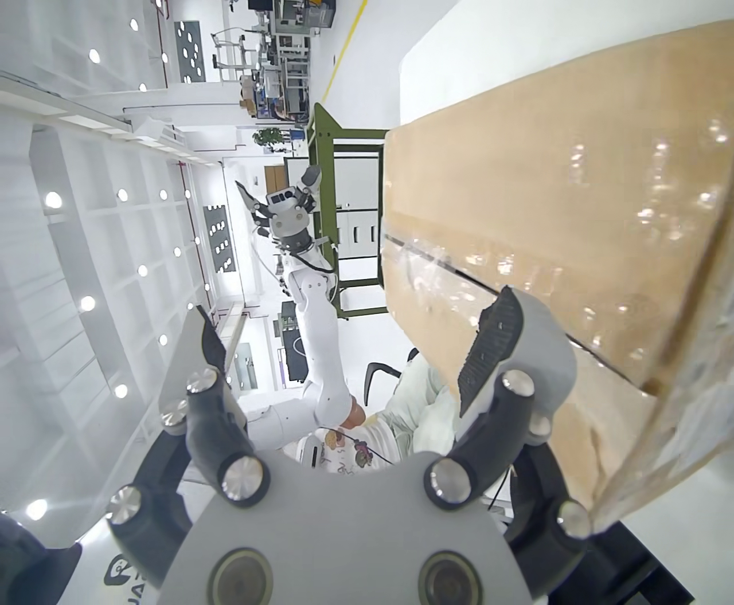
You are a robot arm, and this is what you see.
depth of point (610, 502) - 11.6 cm
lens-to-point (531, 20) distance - 26.6 cm
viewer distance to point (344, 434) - 92.4 cm
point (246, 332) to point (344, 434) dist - 602.7 cm
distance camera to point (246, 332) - 639.0 cm
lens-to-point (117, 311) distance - 436.9 cm
